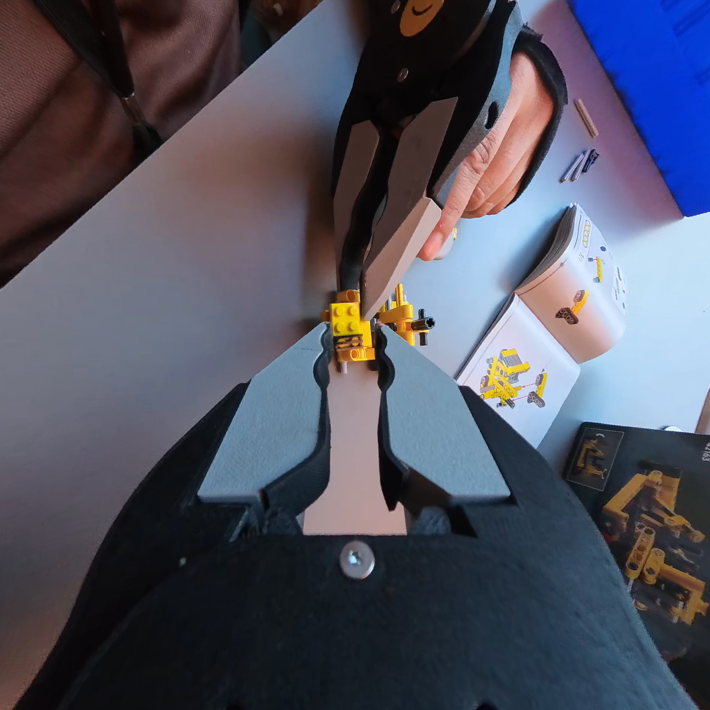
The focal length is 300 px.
Question: Work out whether the spot at pixel (374, 203) or the spot at pixel (503, 53) is the more distant one.
[A] the spot at pixel (374, 203)
[B] the spot at pixel (503, 53)
Answer: [A]

Question: Is the spot at pixel (375, 643) out past 99 mm from the camera?
[A] Yes
[B] No
Answer: [B]

Question: the spot at pixel (396, 320) further than 80 mm from cam
[A] No
[B] Yes
Answer: [B]

Question: How far does the spot at pixel (42, 420) lie from the point of view of this shot?
[A] 304 mm
[B] 149 mm
Answer: [B]

Question: Is the spot at pixel (263, 298) more distant from the camera than 300 mm?
[A] Yes
[B] No
Answer: [B]

